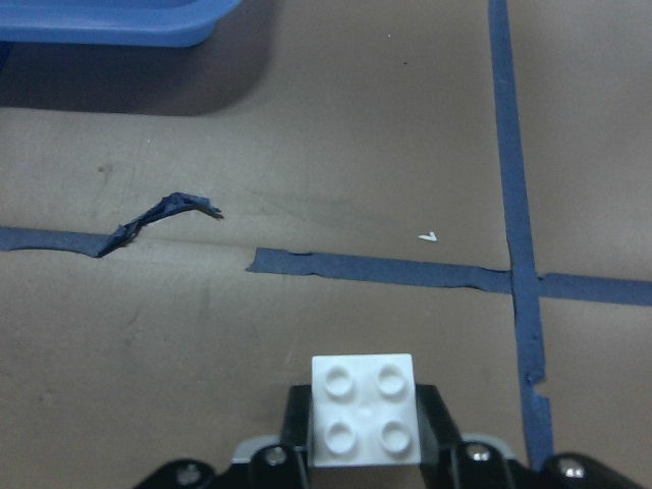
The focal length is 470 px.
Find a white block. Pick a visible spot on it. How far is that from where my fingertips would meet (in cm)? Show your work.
Where the fingertips would meet: at (364, 418), depth ~ 16.0 cm
White block: at (365, 425), depth ~ 14.4 cm
Ahead = object depth - fingertip depth = 14.4 - 16.0 = -1.6 cm
Right of the fingertips ~ -0.1 cm
Down from the fingertips ~ -0.4 cm
Total distance = sqrt(ahead**2 + right**2 + down**2) = sqrt((-1.6)**2 + (-0.1)**2 + (-0.4)**2) = 1.7 cm
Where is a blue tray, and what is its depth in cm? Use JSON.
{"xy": [134, 22], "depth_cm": 18.7}
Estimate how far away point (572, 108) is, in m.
0.217
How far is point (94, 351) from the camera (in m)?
0.168
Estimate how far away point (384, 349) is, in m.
0.170
